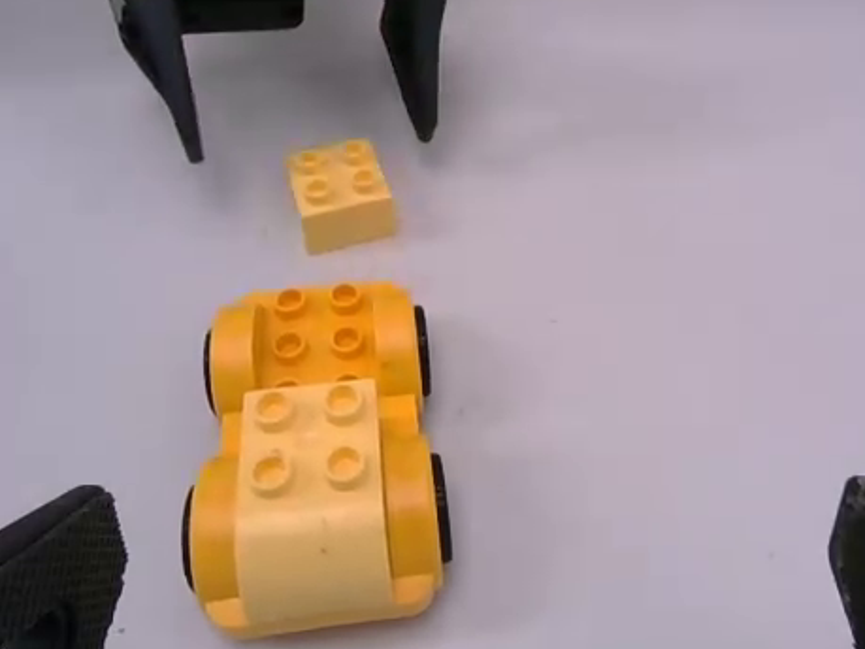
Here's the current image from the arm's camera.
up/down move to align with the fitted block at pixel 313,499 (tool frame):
down: 4.6 cm
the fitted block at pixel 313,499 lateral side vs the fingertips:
left
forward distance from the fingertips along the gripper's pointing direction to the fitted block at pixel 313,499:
5.1 cm
